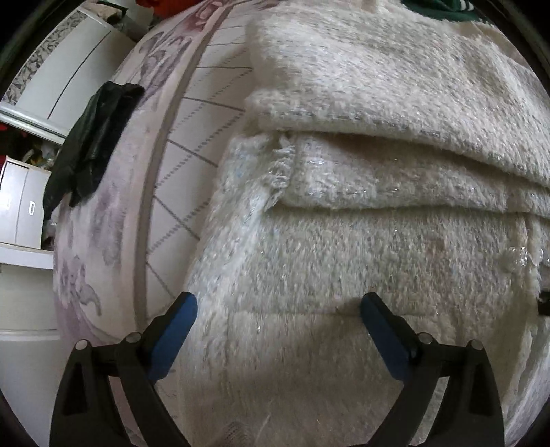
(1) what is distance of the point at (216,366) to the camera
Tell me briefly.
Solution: The point at (216,366) is at a depth of 4.7 in.
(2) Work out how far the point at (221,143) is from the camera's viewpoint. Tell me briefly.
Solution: The camera sees the point at (221,143) at a depth of 6.7 in.
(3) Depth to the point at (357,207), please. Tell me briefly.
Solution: Looking through the camera, the point at (357,207) is about 4.6 in away.
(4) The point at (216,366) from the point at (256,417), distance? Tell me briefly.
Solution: Measured point to point, the point at (216,366) and the point at (256,417) are 1.9 in apart.
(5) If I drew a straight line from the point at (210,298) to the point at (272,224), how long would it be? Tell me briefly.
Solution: distance from the point at (210,298) to the point at (272,224) is roughly 2.4 in
